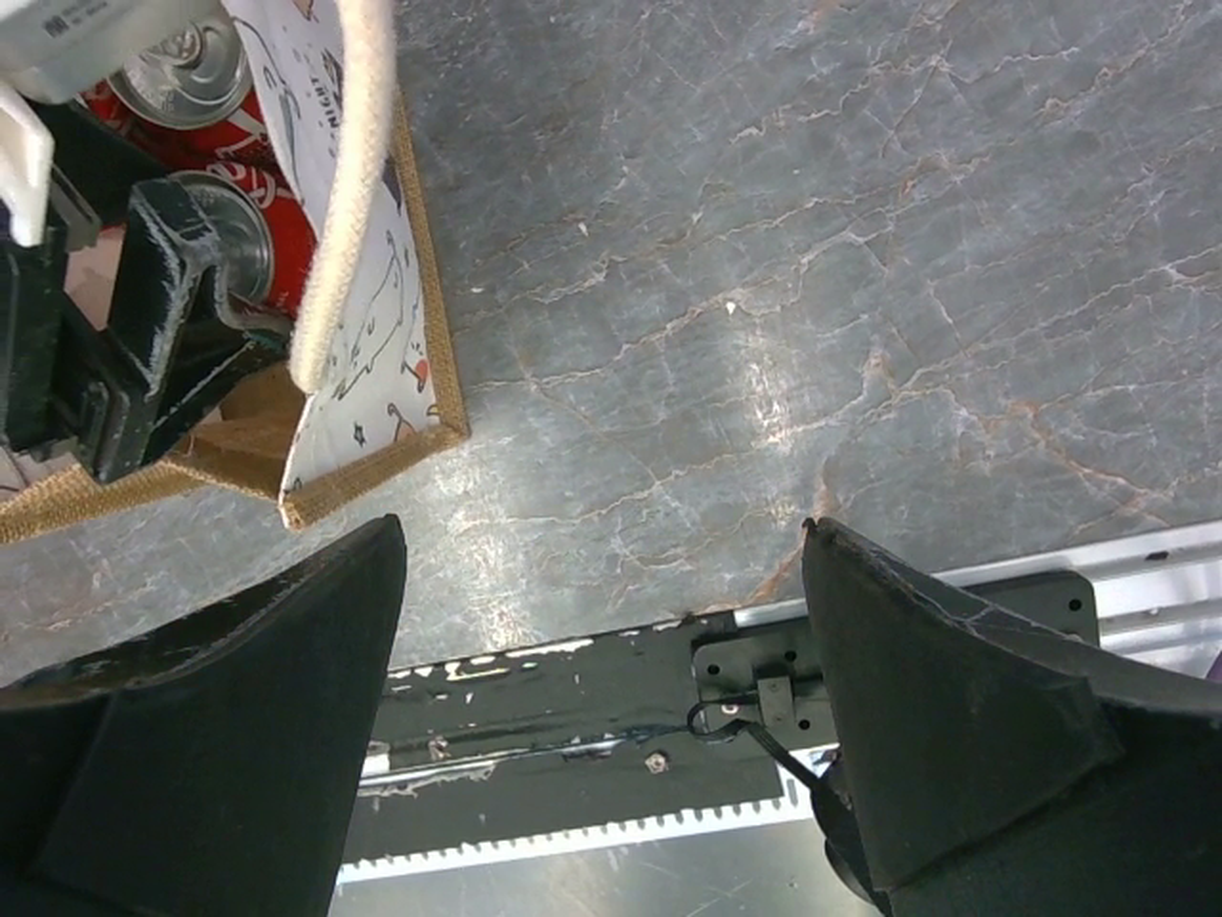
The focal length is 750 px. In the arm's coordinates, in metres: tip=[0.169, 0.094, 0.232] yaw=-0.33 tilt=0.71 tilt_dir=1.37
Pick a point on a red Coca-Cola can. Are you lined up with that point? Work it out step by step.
Red Coca-Cola can: pixel (249, 201)
Going straight down, the gripper lands at: (656, 409)
Gap right in the image ≈ -0.133 m
Gap up in the image ≈ 0.085 m
Image right, in the arm's axes = (cos(yaw), sin(yaw)) = (cos(-0.33), sin(-0.33)) = (0.946, -0.324)
Image up, in the arm's axes = (-sin(yaw), cos(yaw)) = (0.324, 0.946)
Move = gap right × image right + gap up × image up = -0.133 × (0.946, -0.324) + 0.085 × (0.324, 0.946) = (-0.098, 0.124) m
Target = tip + move = (0.169, 0.094) + (-0.098, 0.124) = (0.071, 0.218) m
Length of the move = √((-0.098)² + 0.124²) = 0.158 m
Lined up (within 0.02 m)? 0.158 ≥ 0.02, so no
